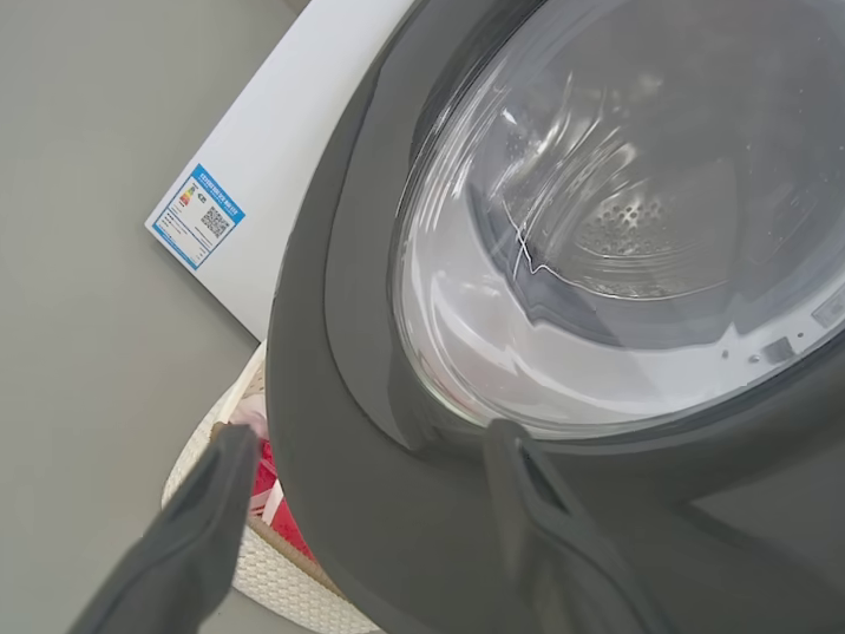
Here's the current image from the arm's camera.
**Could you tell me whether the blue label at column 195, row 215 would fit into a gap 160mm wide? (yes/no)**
Yes

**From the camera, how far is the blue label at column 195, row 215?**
It's roughly 64.3cm from the lens.

